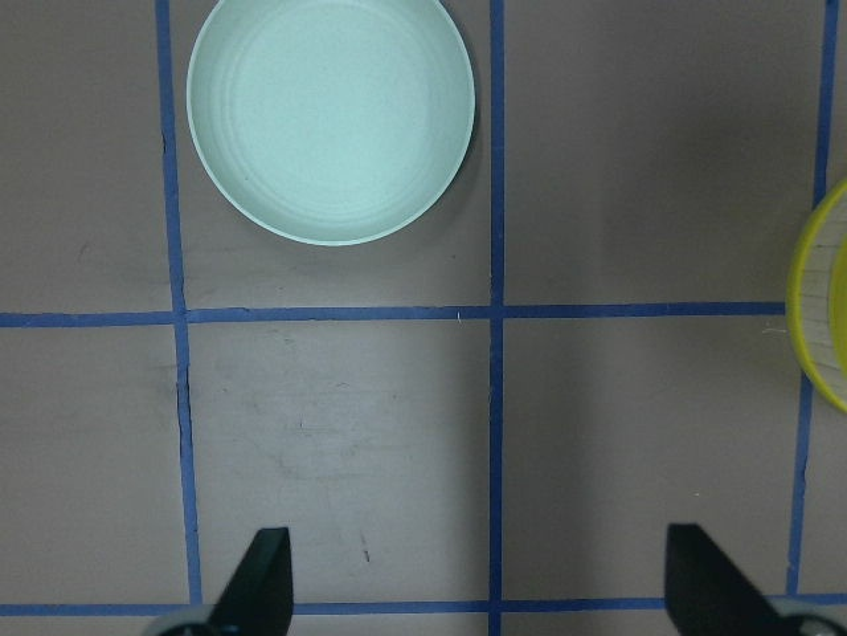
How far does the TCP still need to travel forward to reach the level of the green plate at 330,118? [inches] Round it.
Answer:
12 inches.
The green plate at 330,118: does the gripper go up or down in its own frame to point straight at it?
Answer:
Move the gripper up.
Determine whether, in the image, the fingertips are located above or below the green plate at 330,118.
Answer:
The fingertips appear below the green plate at 330,118 in the image.
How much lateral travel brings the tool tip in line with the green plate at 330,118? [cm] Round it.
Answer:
From here, 8 centimeters left.
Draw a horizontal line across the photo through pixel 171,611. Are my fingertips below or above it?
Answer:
In the photo, the fingertips are above pixel 171,611.
